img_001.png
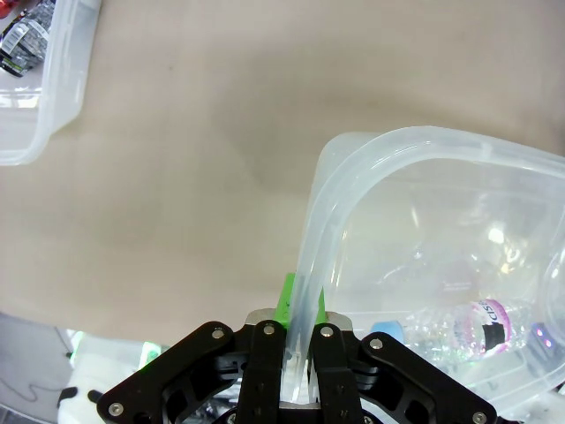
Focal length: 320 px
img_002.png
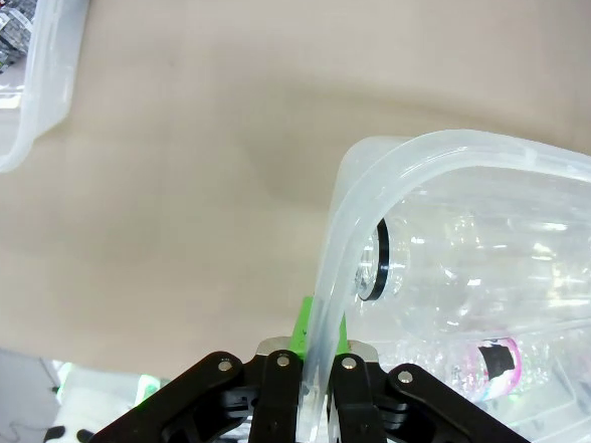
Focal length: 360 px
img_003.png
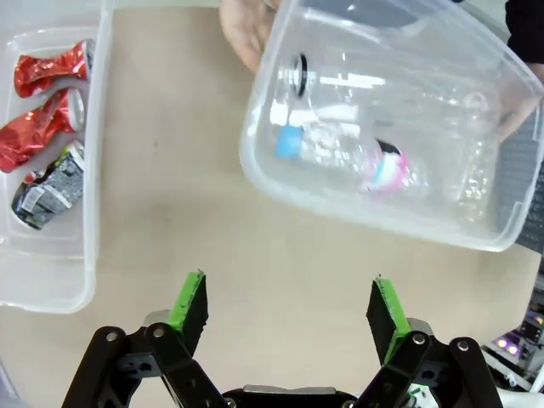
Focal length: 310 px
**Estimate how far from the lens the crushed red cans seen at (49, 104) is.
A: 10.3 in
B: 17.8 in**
A

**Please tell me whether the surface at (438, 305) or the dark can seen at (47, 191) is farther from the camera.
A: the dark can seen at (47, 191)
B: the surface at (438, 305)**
B

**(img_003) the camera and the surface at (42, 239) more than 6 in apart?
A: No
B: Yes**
B

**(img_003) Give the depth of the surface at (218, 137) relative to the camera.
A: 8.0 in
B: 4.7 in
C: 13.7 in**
C

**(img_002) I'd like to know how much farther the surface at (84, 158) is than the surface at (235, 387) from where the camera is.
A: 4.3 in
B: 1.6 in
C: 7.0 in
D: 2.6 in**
C

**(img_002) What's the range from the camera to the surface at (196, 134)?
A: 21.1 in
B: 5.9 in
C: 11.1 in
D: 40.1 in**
C

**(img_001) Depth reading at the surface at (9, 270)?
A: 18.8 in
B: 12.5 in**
B

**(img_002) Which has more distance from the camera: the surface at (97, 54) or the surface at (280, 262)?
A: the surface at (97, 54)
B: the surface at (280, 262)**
B

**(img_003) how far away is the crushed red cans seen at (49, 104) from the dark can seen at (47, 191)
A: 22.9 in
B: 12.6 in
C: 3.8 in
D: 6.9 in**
C

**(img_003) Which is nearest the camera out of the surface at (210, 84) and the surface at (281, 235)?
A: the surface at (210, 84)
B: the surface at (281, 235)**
A

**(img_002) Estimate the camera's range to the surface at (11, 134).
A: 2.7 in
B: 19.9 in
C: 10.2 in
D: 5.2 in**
C

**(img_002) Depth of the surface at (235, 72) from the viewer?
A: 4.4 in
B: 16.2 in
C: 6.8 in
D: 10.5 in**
D

